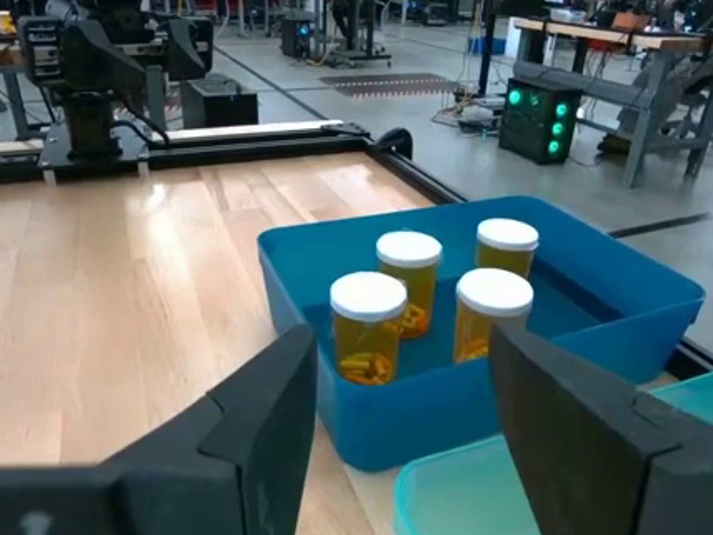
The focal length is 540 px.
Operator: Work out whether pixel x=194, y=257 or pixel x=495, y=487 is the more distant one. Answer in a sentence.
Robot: Pixel x=194, y=257 is more distant.
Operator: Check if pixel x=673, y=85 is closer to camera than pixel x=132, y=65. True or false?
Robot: false
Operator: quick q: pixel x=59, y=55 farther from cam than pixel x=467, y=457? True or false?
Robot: true
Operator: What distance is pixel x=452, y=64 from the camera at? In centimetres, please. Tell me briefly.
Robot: 450.6 centimetres, roughly.
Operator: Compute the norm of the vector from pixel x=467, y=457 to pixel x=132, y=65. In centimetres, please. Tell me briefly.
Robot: Just about 41.2 centimetres.
